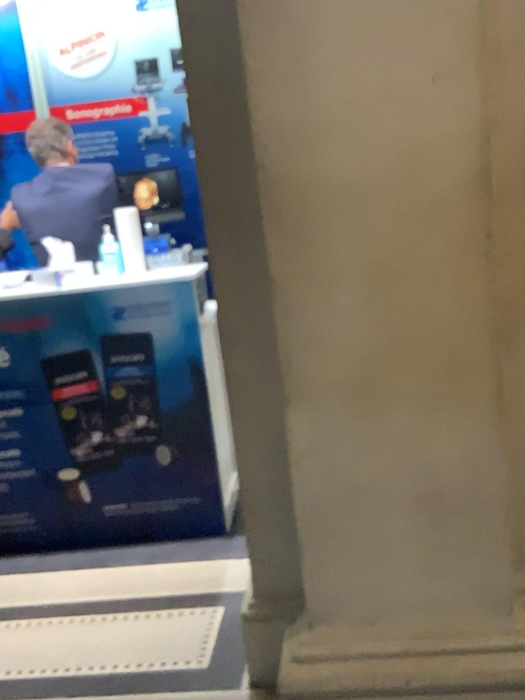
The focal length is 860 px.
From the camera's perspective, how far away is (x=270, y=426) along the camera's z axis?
235 cm

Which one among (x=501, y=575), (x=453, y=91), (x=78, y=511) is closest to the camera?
(x=453, y=91)

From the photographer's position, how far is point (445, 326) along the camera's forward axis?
2.06 metres

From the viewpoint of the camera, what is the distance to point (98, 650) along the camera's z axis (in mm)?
2838

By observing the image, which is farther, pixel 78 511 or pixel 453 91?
pixel 78 511

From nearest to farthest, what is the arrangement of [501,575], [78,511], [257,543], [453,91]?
[453,91]
[501,575]
[257,543]
[78,511]

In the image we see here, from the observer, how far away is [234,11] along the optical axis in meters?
2.15

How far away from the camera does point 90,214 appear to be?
3.75m

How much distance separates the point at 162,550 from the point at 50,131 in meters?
1.86

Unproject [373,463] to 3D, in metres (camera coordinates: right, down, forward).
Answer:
(0.28, 0.28, 2.15)

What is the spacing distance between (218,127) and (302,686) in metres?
1.47

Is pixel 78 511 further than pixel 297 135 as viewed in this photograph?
Yes

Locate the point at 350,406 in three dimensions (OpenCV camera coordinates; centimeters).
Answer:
(22, 14, 212)

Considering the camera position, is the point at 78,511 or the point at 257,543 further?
the point at 78,511

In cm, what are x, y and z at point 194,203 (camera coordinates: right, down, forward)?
(-19, -40, 237)

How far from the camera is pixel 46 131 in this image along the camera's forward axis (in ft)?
12.5

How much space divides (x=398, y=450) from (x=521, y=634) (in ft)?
1.98

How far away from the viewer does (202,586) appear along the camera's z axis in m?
3.19

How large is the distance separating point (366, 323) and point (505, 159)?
0.54 metres

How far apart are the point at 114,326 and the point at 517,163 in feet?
6.05

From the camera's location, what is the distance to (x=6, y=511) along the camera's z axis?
3.66m

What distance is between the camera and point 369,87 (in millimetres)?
1962

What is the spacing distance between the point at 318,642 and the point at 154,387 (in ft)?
5.06
